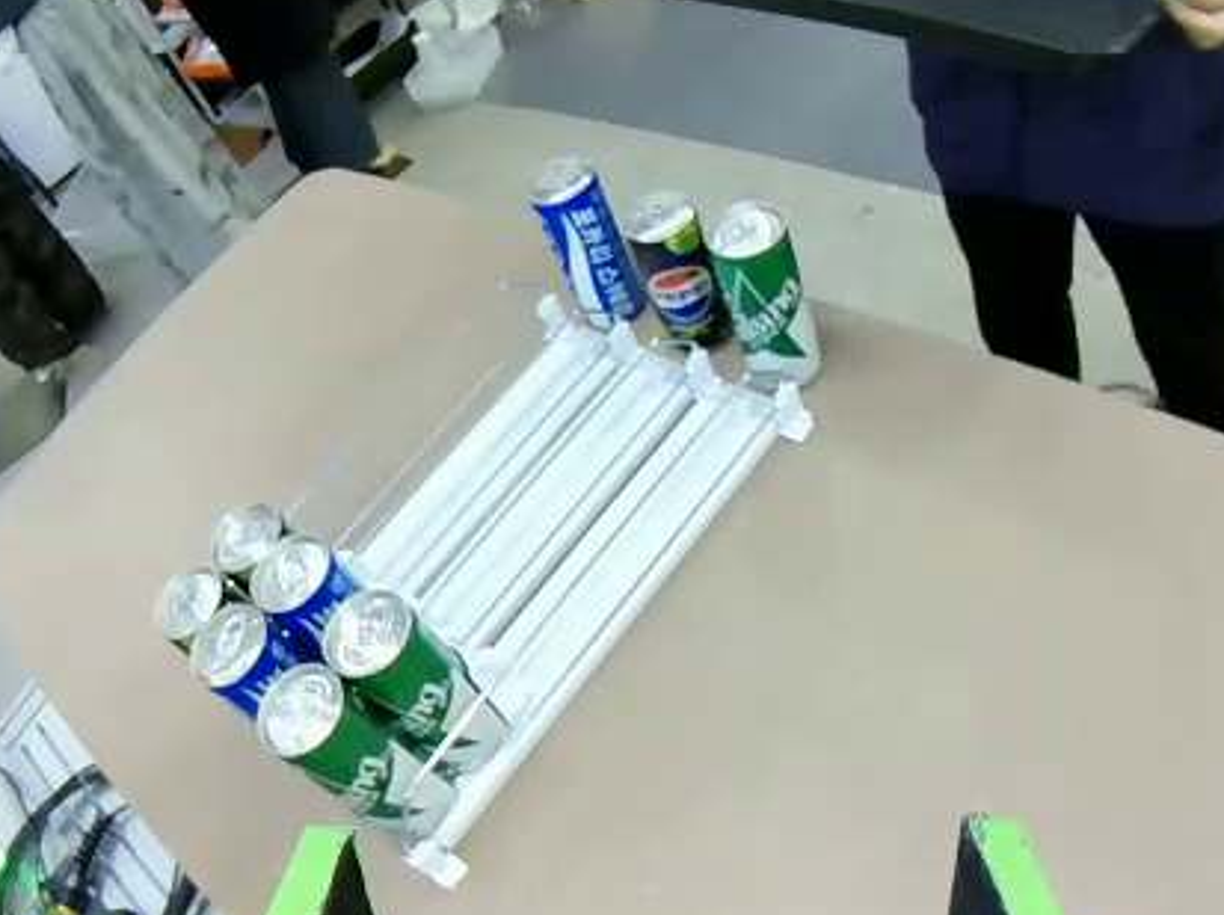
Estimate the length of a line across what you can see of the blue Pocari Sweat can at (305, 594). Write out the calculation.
Real size ≈ 4.6 cm
Endpoints: (277, 621), (338, 564)
Apparent size = √((338 − 277)² + (621 − 564)²) = 83 px
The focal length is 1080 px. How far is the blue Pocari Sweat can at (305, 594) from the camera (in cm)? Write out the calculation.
Distance = focal length × real size ÷ apparent size = 1080 × 4.6 ÷ 83 = 59.9 cm
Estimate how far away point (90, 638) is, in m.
0.801
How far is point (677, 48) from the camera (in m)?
2.793
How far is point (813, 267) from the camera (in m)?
2.129
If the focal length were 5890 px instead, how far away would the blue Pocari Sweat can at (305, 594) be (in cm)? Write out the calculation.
Distance = focal length × real size ÷ apparent size = 5890 × 4.6 ÷ 83 = 326.4 cm
